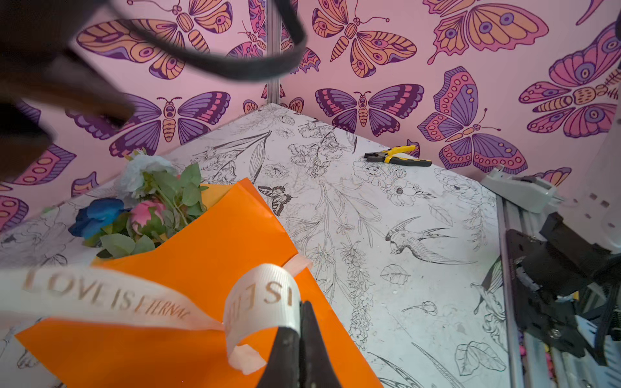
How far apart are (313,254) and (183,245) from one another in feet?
0.65

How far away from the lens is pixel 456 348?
286mm

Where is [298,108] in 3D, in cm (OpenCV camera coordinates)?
(0.1, -28.3, 82.0)

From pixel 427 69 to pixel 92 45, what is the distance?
710 millimetres

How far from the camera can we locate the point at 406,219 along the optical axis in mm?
441

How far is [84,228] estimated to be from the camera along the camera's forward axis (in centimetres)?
31.4

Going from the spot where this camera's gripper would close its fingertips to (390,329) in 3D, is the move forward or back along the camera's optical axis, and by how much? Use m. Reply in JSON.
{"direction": "forward", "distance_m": 0.201}

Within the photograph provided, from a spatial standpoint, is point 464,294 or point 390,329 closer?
point 390,329

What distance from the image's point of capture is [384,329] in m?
0.29

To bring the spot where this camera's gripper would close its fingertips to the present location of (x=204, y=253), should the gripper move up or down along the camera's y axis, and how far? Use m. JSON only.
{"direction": "down", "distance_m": 0.033}

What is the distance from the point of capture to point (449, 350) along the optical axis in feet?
0.93

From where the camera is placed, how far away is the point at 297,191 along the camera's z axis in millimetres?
473

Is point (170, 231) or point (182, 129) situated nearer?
point (170, 231)

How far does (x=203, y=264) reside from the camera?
299mm

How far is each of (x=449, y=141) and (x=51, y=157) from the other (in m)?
0.89

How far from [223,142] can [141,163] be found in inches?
10.32

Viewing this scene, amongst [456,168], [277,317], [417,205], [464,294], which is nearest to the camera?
[277,317]

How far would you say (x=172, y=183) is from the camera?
13.75 inches

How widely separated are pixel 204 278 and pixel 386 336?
0.829ft

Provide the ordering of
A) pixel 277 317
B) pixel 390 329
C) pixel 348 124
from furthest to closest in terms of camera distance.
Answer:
pixel 348 124
pixel 390 329
pixel 277 317

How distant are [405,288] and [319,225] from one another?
0.552 feet

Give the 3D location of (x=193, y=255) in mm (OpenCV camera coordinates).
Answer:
(-145, 86, 303)

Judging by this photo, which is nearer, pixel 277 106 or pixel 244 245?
pixel 244 245

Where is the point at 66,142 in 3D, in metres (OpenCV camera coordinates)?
(-0.426, -0.081, 0.400)

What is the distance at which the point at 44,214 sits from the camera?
15.00 inches

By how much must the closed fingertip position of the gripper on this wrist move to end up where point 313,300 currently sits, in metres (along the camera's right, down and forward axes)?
(0.022, 0.093, 0.208)

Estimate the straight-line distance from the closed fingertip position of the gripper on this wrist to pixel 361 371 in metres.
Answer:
0.22
